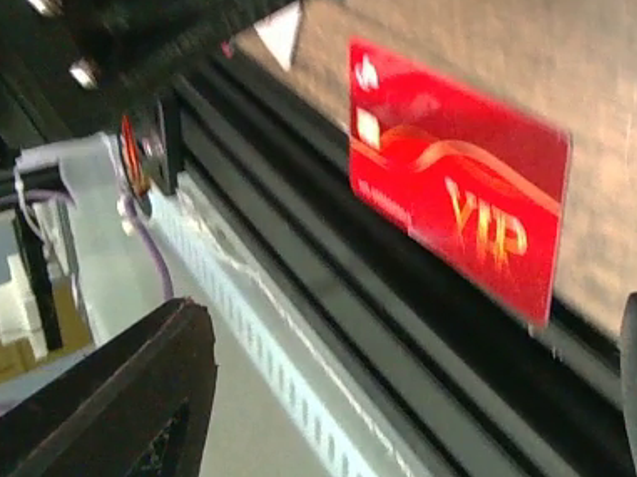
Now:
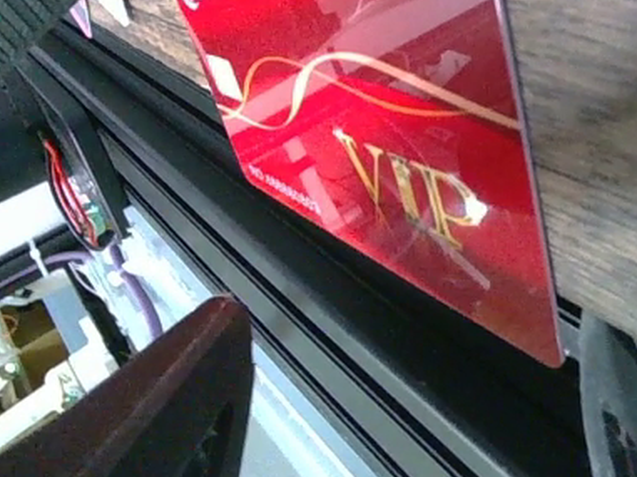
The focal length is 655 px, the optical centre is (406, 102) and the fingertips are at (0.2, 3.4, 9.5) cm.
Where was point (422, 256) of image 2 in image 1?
[480, 262]
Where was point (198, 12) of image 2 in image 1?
[366, 87]
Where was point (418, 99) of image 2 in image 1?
[511, 184]
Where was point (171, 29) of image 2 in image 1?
[329, 82]
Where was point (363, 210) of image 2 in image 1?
[448, 228]
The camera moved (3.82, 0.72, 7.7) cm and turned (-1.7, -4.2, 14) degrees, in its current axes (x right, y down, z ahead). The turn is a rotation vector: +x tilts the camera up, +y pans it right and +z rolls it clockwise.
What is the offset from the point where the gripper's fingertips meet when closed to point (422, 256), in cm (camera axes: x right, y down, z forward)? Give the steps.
Same point in image 1: (480, 262)
Lens distortion: small
With the camera's turn undone = (480, 262) rotated by (1.7, 4.2, -14) degrees = (563, 215)
Disparity in x = 563 - 422 = 141 px
Pixels from centre = 563 - 406 = 157 px
Depth = (focal length · move right - pixels from centre · move ahead) / disparity = (655 · 3.82 - 157 · 7.7) / 141 = (2502.1 - 1208.9) / 141 = 1293.2 / 141 = 9.2 cm
Right of the camera = (x - centre x) · depth / focal length = (422 - 406) · 9.2 / 655 = 0.2 cm
Down from the camera = (y - centre y) · depth / focal length = (256 - 102) · 9.2 / 655 = 2.2 cm
From the fingertips = (right, down, depth) - fingertips = (0.2, 2.2, 9.2) - (0.2, 3.4, 9.5) = (0.0, -1.2, -0.3) cm
Would the fingertips close on that exact spot? maybe
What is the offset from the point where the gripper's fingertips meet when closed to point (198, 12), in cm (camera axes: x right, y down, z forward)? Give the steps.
Same point in image 1: (366, 87)
Lens distortion: small
With the camera's turn undone = (366, 87) rotated by (1.7, 4.2, -14) degrees = (409, 72)
Disparity in x = 409 - 198 = 211 px
Pixels from centre = 409 - 406 = 3 px
Depth = (focal length · move right - pixels from centre · move ahead) / disparity = (655 · 3.82 - 3 · 7.7) / 211 = (2502.1 - 23.1) / 211 = 2479 / 211 = 11.7 cm
Right of the camera = (x - centre x) · depth / focal length = (198 - 406) · 11.7 / 655 = -3.7 cm
Down from the camera = (y - centre y) · depth / focal length = (12 - 102) · 11.7 / 655 = -1.6 cm
From the fingertips = (right, down, depth) - fingertips = (-3.7, -1.6, 11.7) - (0.2, 3.4, 9.5) = (-3.9, -5.0, 2.2) cm
Would the fingertips close on that exact spot? no
